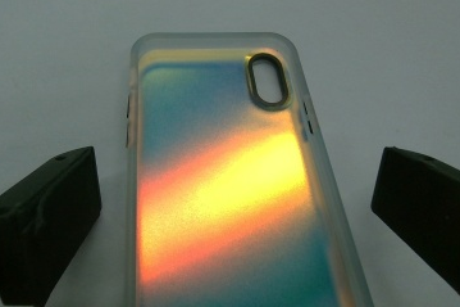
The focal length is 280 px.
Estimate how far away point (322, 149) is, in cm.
11.8
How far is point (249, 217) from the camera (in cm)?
10.2
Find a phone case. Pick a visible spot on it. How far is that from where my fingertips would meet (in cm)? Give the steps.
Where the fingertips would meet: at (231, 158), depth ≈ 11.2 cm
Phone case: at (241, 242), depth ≈ 9.8 cm
Ahead = object depth − fingertip depth = 9.8 − 11.2 = -1.4 cm
Right of the fingertips ≈ 0.2 cm
Down from the fingertips ≈ 2.9 cm
Straight-line distance = √(ahead² + right² + down²) = √((-1.4)² + 0.2² + 2.9²) = 3.2 cm
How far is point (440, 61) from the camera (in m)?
0.151
